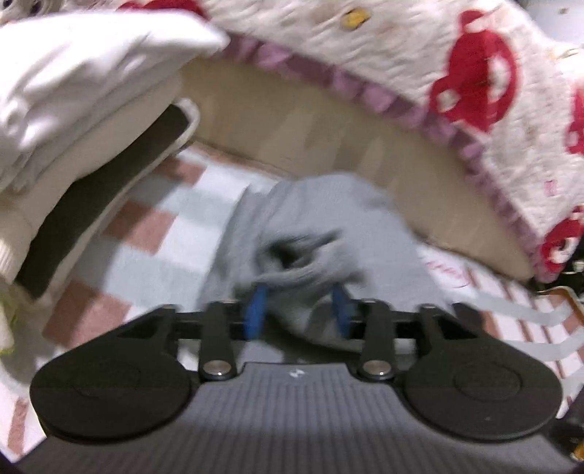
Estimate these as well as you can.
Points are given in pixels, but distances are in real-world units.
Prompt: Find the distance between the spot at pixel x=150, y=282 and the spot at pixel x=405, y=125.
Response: 44 centimeters

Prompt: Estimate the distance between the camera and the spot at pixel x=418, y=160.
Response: 46 centimeters

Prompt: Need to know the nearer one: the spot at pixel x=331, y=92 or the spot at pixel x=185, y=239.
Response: the spot at pixel x=185, y=239

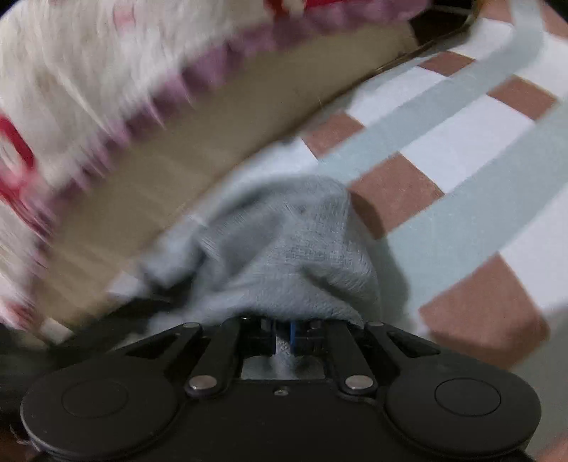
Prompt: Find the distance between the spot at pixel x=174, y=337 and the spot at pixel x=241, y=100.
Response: 33 centimeters

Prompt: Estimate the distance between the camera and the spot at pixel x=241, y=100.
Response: 32 centimeters

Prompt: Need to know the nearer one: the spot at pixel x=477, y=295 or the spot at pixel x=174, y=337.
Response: the spot at pixel x=174, y=337

